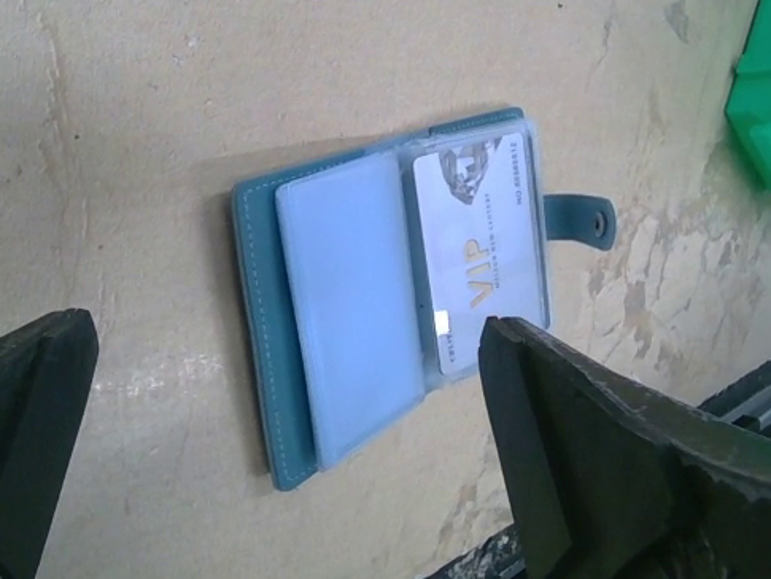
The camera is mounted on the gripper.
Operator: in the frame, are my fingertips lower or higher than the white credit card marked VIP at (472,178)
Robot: lower
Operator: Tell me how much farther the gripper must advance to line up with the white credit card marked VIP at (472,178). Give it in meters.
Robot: 0.104
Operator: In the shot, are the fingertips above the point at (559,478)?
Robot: yes
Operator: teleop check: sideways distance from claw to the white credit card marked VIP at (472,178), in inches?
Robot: right: 2.6
